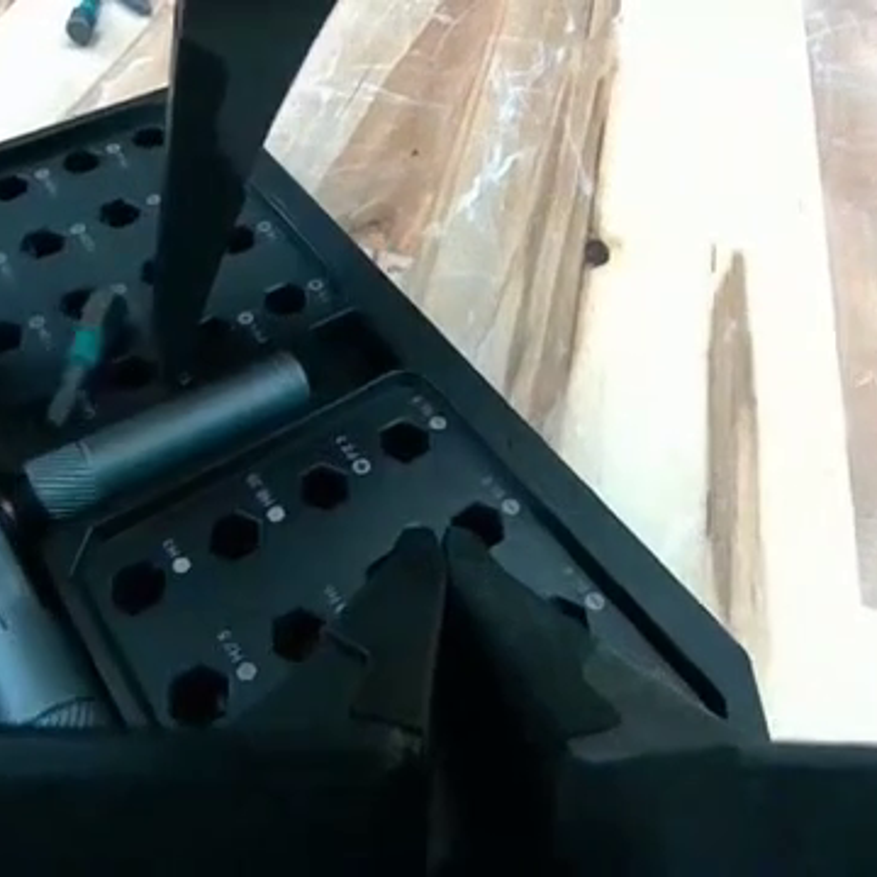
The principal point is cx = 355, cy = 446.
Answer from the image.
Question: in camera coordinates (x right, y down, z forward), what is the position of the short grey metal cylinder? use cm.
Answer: -2.7, -0.2, 11.7

